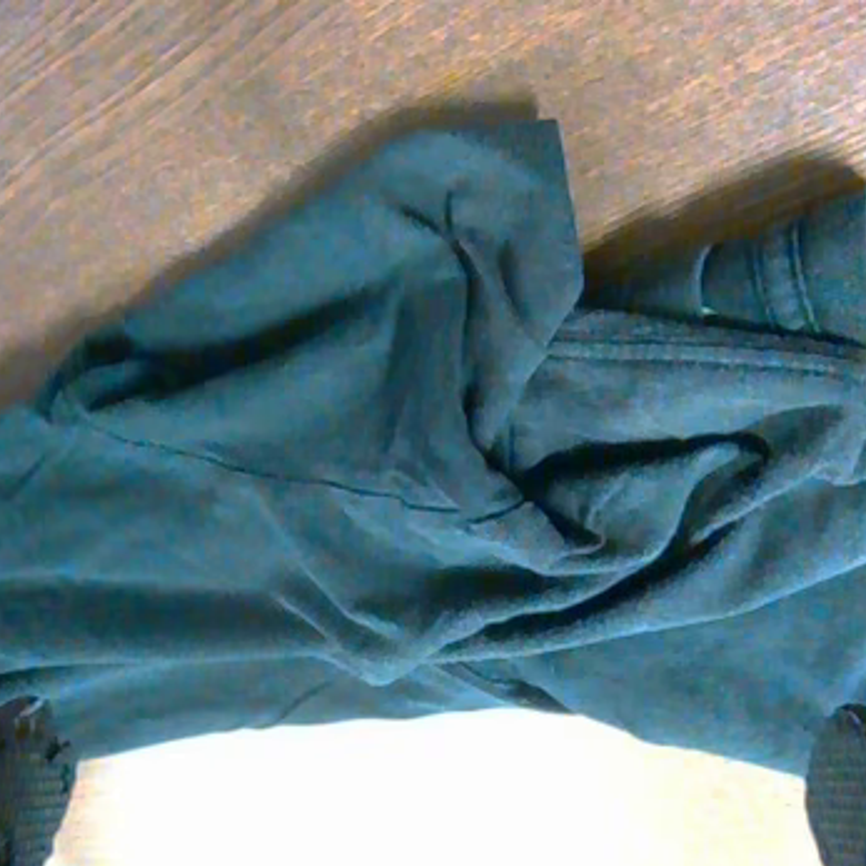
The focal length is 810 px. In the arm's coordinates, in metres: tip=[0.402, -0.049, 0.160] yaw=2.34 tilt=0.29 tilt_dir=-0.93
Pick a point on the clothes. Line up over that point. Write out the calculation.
Clothes: at (470, 522)
Where the gripper would land: (584, 392)
Offset right in the image ≈ -0.027 m
Offset up in the image ≈ -0.037 m
Image right, in the arm's axes = (cos(yaw), sin(yaw)) = (cos(2.34), sin(2.34)) = (-0.696, 0.718)
Image up, in the arm's axes = (-sin(yaw), cos(yaw)) = (-0.718, -0.696)
Move = offset right · image right + offset up · image up = -0.027 · (-0.696, 0.718) + (-0.037) · (-0.718, -0.696) = (0.045, 0.006) m
Target = tip + move = (0.402, -0.049) + (0.045, 0.006) = (0.447, -0.043) m
Distance to move = √(0.045² + 0.006²) = 0.045 m
Already lined up (within 0.02 m)? 0.045 ≥ 0.02, so no
